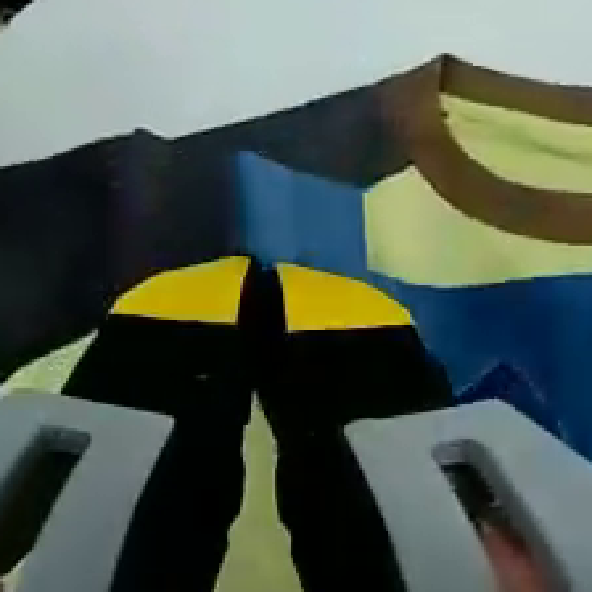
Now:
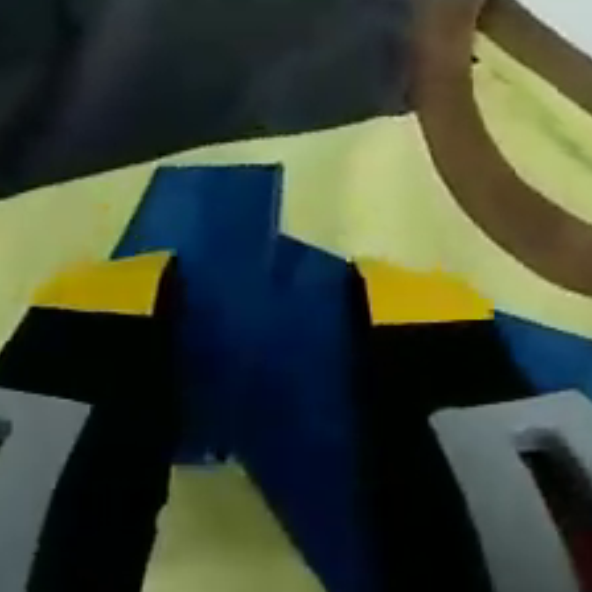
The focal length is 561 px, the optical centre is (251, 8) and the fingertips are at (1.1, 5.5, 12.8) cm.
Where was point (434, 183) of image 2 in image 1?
[444, 209]
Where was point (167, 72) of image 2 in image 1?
[197, 199]
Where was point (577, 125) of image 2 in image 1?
[543, 130]
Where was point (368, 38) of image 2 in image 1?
[355, 126]
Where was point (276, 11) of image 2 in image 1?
[274, 130]
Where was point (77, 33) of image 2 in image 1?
[108, 189]
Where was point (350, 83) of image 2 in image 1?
[351, 162]
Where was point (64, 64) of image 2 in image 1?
[104, 216]
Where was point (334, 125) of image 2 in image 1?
[349, 195]
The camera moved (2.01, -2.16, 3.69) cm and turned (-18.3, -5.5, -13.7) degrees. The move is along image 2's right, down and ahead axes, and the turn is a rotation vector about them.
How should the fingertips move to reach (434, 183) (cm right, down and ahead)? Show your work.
Match in image 1: (444, 209)
Lens distortion: too large to triangulate
Depth ≈ 14.5 cm
Right of the camera ≈ 5.1 cm
Down from the camera ≈ 4.9 cm
From the fingertips = (right, down, depth) − fingertips = (5.1, 4.9, 14.5) − (1.1, 5.5, 12.8) = (4.0, -0.6, 1.7) cm
Between the fingers? no
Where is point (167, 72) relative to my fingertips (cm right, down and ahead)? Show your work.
Match in image 1: (197, 199)
Lens distortion: too large to triangulate
Depth ≈ 19.6 cm
Right of the camera = (x − centre x) × depth / focal length = (167 − 251) × 19.6 / 561 = -2.9 cm
Down from the camera = (y − centre y) × depth / focal length = (72 − 8) × 19.6 / 561 = 2.2 cm
From the fingertips = (right, down, depth) − fingertips = (-2.9, 2.2, 19.6) − (1.1, 5.5, 12.8) = (-4.0, -3.3, 6.8) cm
Between the fingers? no
